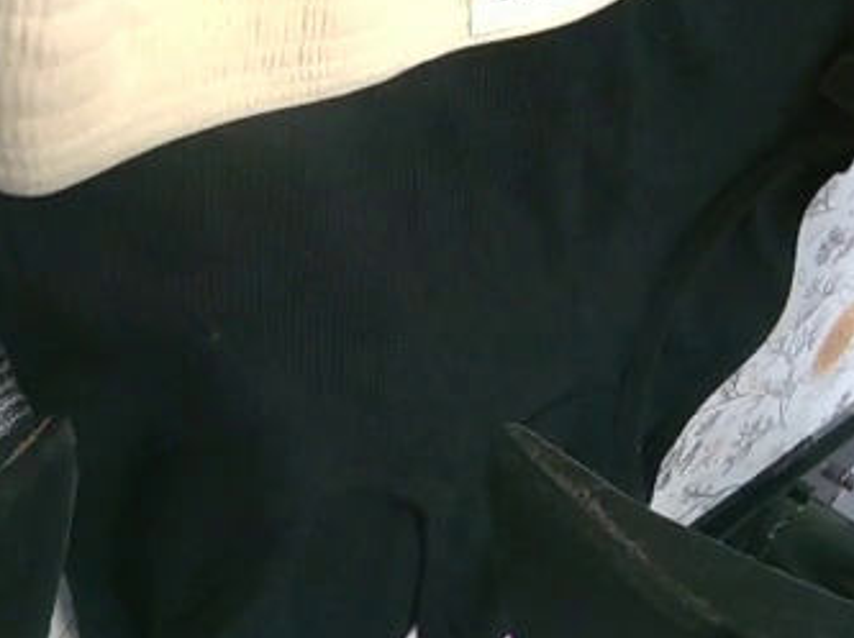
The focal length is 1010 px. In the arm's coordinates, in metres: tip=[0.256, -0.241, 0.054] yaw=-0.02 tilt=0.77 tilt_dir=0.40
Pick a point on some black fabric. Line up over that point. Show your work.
Black fabric: at (285, 319)
Where the gripper would land: (155, 353)
Gap right in the image ≈ 0.028 m
Gap up in the image ≈ -0.005 m (measured in the arm's xy plane; from this camera angle, the point appears above the landing spot)
Image right, in the arm's axes = (cos(yaw), sin(yaw)) = (cos(-0.02), sin(-0.02)) = (1.000, -0.020)
Image up, in the arm's axes = (-sin(yaw), cos(yaw)) = (0.020, 1.000)
Move = gap right × image right + gap up × image up = 0.028 × (1.000, -0.020) + (-0.005) × (0.020, 1.000) = (0.028, -0.006) m
Goal = tip + move = (0.256, -0.241) + (0.028, -0.006) = (0.284, -0.247) m
Length of the move = √(0.028² + (-0.006)²) = 0.029 m
Lined up already (within 0.02 m)? 0.029 ≥ 0.02, so no
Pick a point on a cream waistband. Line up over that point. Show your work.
Cream waistband: at (178, 3)
Where the gripper would land: (155, 353)
Gap right in the image ≈ 0.005 m
Gap up in the image ≈ 0.058 m
Image right, in the arm's axes = (cos(yaw), sin(yaw)) = (cos(-0.02), sin(-0.02)) = (1.000, -0.020)
Image up, in the arm's axes = (-sin(yaw), cos(yaw)) = (0.020, 1.000)
Move = gap right × image right + gap up × image up = 0.005 × (1.000, -0.020) + 0.058 × (0.020, 1.000) = (0.006, 0.058) m
Goal = tip + move = (0.256, -0.241) + (0.006, 0.058) = (0.262, -0.183) m
Length of the move = √(0.006² + 0.058²) = 0.058 m
Lined up already (within 0.02 m)? 0.058 ≥ 0.02, so no
